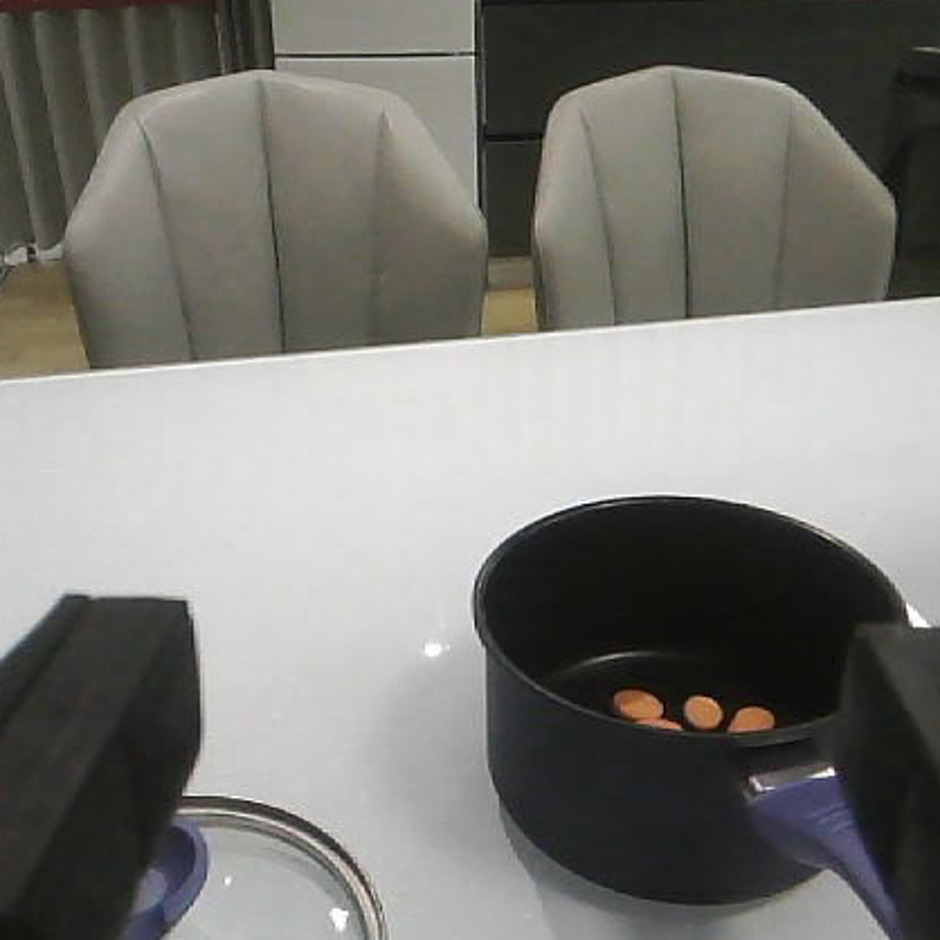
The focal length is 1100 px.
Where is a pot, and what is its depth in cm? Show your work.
Pixel: (675, 599)
Endpoints: (676, 901), (696, 501)
Size in the image = sqrt((696 - 676)^2 + (901 - 501)^2) = 400 px
Physical size ≈ 17.3 cm
Depth = focal length * physical size / size in the image = 1100 * 17.3 / 400 = 47.6 cm
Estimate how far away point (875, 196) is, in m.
1.383
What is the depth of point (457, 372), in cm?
89.9
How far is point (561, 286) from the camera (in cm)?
132.6
